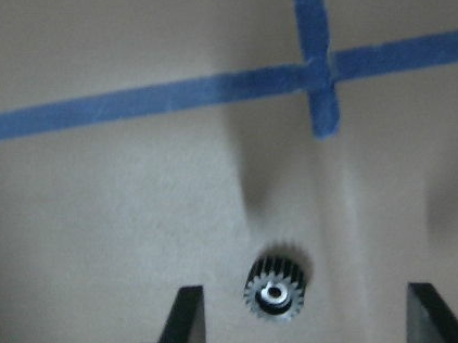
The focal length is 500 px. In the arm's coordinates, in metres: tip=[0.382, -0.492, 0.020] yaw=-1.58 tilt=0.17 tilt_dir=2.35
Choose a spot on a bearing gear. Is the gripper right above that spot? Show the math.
Bearing gear: at (275, 283)
Spot straight below the gripper: (308, 272)
Gap right in the image ≈ -0.012 m
Gap up in the image ≈ -0.003 m
Image right, in the arm's axes = (cos(yaw), sin(yaw)) = (cos(-1.58), sin(-1.58)) = (-0.009, -1.000)
Image up, in the arm's axes = (-sin(yaw), cos(yaw)) = (1.000, -0.009)
Move = gap right × image right + gap up × image up = -0.012 × (-0.009, -1.000) + (-0.003) × (1.000, -0.009) = (-0.003, 0.012) m
Target = tip + move = (0.382, -0.492) + (-0.003, 0.012) = (0.379, -0.480) m
Distance to move = √((-0.003)² + 0.012²) = 0.012 m
Lined up (within 0.02 m)? 0.012 < 0.02, so yes
